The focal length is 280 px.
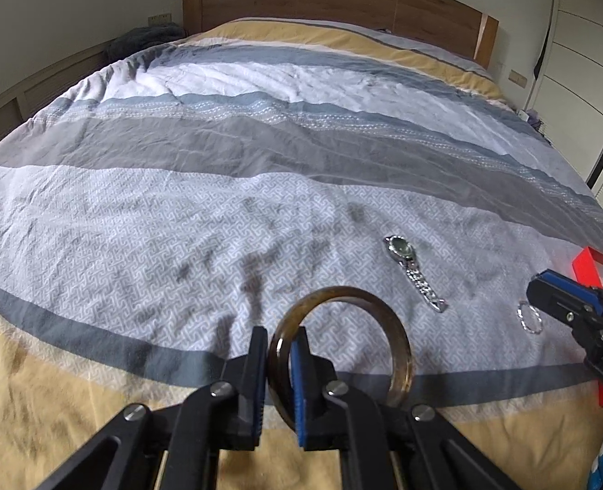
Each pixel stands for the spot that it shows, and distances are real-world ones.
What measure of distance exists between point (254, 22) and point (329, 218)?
126.0cm

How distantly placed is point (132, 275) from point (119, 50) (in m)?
1.672

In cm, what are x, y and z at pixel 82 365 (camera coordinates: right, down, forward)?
(-13.5, 7.4, 12.4)

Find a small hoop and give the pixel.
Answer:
(530, 316)

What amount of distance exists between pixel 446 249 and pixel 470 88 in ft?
4.025

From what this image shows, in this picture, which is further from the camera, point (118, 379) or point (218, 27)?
point (218, 27)

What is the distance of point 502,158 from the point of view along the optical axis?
44.0 cm

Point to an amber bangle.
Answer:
(393, 319)

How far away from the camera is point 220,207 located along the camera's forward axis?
231 millimetres

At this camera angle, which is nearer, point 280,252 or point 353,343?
point 353,343

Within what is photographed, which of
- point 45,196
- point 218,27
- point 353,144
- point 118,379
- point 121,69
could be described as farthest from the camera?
point 218,27

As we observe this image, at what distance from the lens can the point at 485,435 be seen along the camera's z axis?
0.124 metres

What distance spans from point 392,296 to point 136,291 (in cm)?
17.8

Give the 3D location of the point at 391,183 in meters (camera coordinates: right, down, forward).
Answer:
(0.097, -0.066, 0.286)

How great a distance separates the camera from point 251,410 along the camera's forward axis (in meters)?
0.067

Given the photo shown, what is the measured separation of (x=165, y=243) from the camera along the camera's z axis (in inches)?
7.80

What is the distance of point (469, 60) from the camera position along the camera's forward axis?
1101 millimetres

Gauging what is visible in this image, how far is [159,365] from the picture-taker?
13.8 cm

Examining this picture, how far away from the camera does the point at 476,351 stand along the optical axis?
16.6 cm
